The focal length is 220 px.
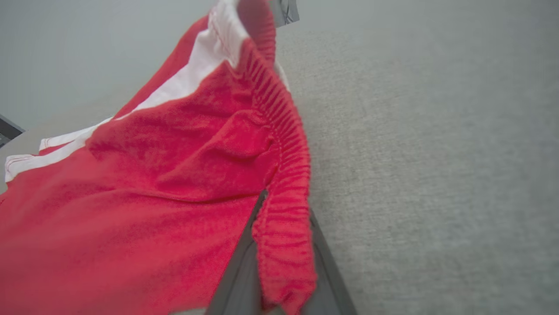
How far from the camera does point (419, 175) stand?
91mm

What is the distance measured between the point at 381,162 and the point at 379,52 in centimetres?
9.9

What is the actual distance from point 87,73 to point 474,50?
86.4 centimetres

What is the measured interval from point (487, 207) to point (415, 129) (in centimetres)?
4.5

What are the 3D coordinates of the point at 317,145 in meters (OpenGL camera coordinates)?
(0.021, 0.015, -0.117)

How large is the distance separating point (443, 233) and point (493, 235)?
1.6cm

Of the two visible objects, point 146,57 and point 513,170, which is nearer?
point 513,170

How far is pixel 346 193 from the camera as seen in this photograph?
9.7 cm

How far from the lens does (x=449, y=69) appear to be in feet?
0.396

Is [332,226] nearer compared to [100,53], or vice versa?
[332,226]

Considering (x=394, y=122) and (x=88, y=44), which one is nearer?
(x=394, y=122)

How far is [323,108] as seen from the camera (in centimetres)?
13.4

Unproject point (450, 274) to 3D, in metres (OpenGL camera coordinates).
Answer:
(0.058, -0.034, -0.071)

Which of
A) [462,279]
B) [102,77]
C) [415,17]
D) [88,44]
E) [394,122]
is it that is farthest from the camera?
[102,77]

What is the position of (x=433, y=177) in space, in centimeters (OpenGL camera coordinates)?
(6.5, -0.2, -8.9)

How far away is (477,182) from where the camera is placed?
83 millimetres

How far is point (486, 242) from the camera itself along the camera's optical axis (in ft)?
0.235

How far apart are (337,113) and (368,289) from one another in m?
0.093

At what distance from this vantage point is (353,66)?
151mm

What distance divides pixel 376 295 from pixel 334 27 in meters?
0.223

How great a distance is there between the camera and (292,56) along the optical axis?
189 mm

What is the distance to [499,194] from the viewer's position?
78 millimetres

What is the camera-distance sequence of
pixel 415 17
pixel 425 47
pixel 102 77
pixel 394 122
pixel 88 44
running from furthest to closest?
1. pixel 102 77
2. pixel 88 44
3. pixel 415 17
4. pixel 425 47
5. pixel 394 122
